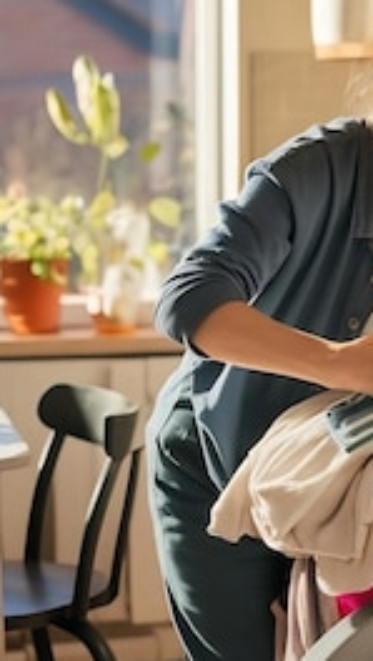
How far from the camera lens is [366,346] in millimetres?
1901

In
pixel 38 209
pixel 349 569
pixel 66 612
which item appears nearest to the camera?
pixel 349 569

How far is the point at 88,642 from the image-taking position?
3.37 meters

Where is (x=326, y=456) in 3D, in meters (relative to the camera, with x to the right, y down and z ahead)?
(0.15, 0.13, 1.93)

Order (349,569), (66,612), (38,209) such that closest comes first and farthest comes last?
(349,569) < (66,612) < (38,209)

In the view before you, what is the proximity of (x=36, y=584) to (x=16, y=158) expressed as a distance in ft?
3.76

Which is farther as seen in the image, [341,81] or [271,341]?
[341,81]

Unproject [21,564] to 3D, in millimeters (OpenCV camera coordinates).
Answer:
(-322, 456, 3570)

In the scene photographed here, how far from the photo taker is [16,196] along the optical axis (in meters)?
4.12

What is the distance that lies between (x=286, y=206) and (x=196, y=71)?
2.16 meters

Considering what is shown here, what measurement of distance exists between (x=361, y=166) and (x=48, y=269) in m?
1.90

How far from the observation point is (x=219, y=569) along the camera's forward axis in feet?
7.53

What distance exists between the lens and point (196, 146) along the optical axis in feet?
13.9

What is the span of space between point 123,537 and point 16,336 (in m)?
0.74

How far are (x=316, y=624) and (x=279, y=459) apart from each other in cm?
24

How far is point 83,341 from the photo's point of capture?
396cm

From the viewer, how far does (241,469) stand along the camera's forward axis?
2.04 meters

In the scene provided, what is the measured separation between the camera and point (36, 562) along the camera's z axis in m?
3.58

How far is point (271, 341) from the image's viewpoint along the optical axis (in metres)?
1.95

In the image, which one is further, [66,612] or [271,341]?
[66,612]

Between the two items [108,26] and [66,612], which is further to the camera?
[108,26]

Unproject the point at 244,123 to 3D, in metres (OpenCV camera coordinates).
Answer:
(0.13, -0.45, 4.08)

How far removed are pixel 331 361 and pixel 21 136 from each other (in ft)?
7.75
